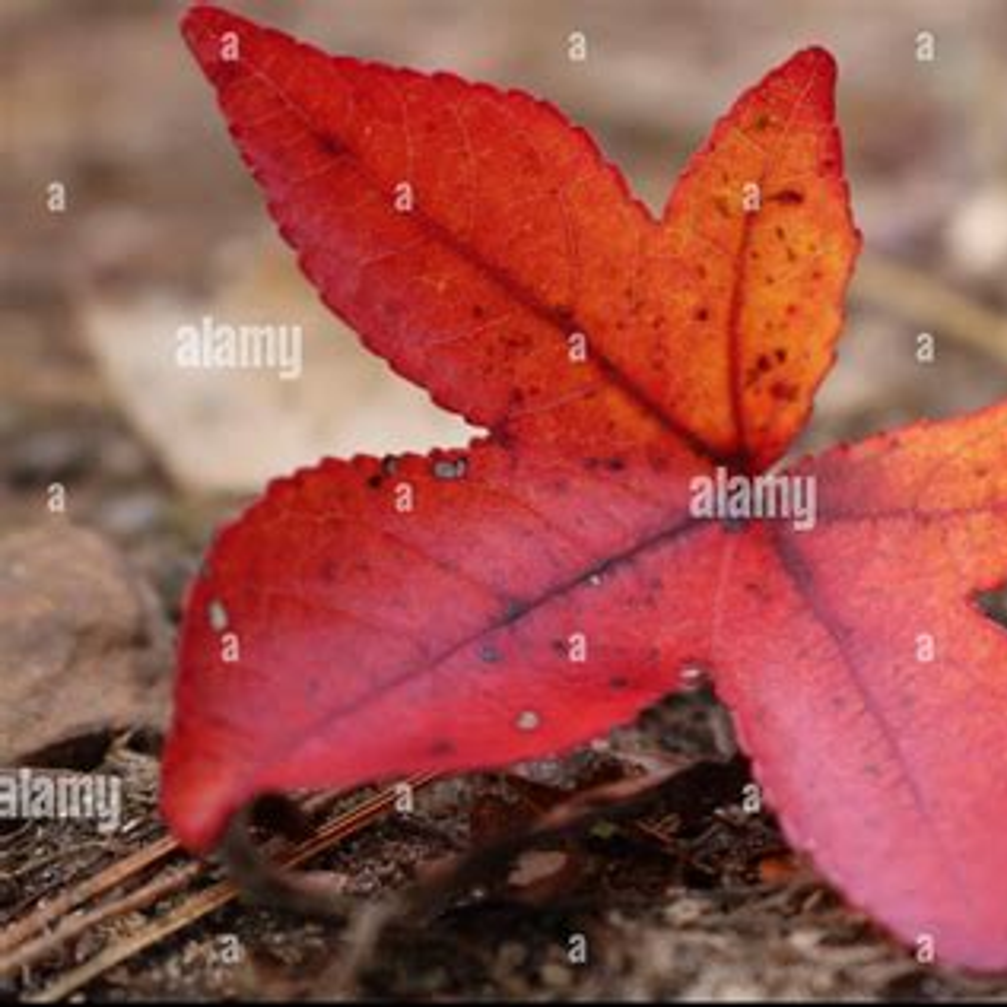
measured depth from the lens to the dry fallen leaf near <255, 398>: 37.4 centimeters
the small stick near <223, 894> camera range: 24.5 centimeters
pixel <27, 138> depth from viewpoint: 49.7 centimeters
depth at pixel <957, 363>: 41.0 centimeters
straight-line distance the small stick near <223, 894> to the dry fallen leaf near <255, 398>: 14.0 centimeters
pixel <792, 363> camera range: 24.8 centimeters
